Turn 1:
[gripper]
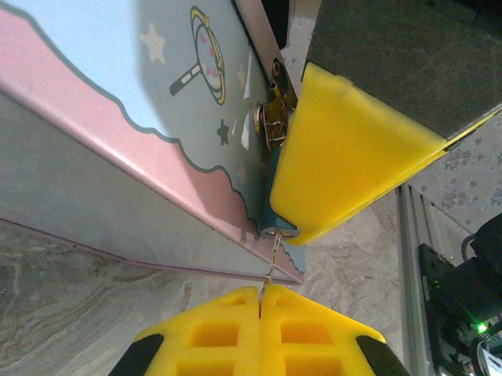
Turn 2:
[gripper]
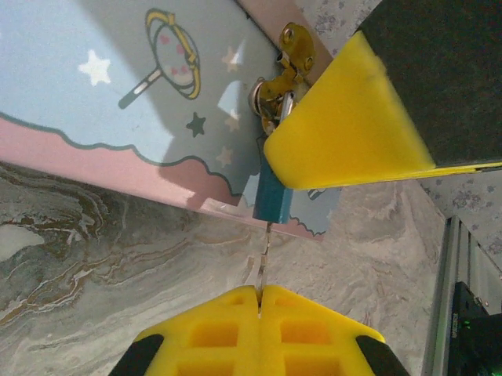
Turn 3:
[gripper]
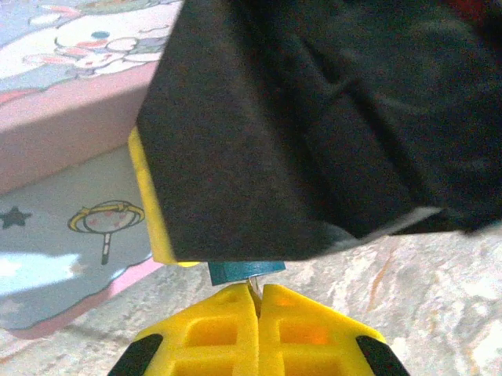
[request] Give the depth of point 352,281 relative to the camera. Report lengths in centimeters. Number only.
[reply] 15.8
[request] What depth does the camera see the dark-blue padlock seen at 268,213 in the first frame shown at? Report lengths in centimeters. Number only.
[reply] 8.4
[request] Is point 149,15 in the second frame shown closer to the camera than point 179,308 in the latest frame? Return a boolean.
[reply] true
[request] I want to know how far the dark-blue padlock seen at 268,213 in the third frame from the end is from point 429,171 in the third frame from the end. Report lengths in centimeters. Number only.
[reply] 63.4
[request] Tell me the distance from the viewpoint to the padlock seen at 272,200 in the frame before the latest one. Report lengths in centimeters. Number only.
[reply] 8.6
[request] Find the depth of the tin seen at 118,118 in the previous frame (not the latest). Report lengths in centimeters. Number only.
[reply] 6.4
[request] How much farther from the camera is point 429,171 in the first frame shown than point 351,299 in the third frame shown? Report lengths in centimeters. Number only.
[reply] 45.5
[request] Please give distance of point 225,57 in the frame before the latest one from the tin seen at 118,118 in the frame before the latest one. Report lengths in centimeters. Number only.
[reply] 3.5
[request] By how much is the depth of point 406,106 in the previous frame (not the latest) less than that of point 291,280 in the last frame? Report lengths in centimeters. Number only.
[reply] 9.6
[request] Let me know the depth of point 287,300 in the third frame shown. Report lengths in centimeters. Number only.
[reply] 8.0
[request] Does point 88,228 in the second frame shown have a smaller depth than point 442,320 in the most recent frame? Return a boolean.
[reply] false
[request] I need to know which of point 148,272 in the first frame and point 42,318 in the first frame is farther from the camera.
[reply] point 148,272 in the first frame
